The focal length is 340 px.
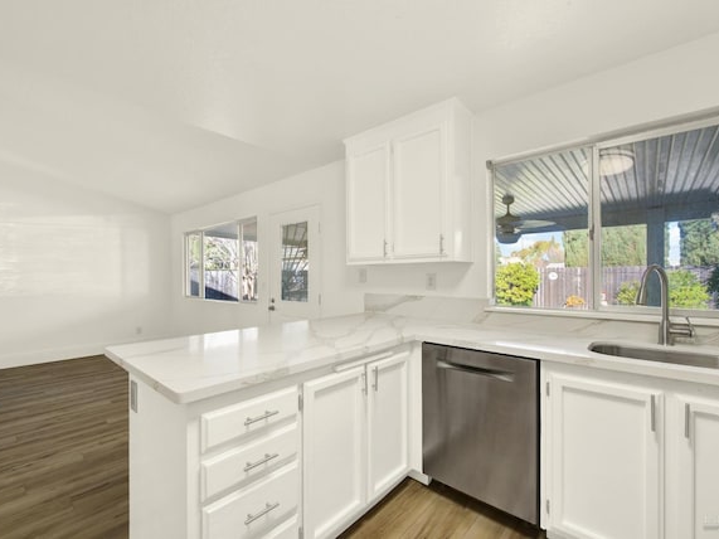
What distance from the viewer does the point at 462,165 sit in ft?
7.52

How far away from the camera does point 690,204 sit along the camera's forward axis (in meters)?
1.81

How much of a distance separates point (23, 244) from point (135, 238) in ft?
4.51

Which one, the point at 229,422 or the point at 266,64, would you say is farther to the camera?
the point at 266,64

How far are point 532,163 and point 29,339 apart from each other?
20.8 feet

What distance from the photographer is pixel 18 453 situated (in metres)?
2.29

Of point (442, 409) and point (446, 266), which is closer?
point (442, 409)

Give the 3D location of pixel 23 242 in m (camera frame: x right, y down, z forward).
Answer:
(-4.61, -0.37, 4.49)

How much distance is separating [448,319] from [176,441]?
6.16 ft

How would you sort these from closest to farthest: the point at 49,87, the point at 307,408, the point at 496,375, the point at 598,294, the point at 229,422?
the point at 229,422 < the point at 307,408 < the point at 496,375 < the point at 598,294 < the point at 49,87

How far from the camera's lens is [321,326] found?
2204 millimetres

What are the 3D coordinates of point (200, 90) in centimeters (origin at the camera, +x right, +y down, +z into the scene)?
(-102, -115, 215)

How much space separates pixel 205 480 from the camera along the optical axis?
105 cm

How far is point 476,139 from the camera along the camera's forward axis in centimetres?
242

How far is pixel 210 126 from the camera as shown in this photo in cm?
265

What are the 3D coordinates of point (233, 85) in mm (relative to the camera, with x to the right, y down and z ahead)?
(-779, -1137, 2079)

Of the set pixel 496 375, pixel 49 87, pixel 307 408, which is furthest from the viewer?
pixel 49 87

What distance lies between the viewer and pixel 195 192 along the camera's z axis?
4.64 metres

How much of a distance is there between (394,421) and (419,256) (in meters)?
1.03

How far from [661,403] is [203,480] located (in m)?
1.64

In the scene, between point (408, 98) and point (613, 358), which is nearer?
point (613, 358)

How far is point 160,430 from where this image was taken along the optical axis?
115 cm

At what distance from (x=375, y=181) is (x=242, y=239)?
8.94 ft
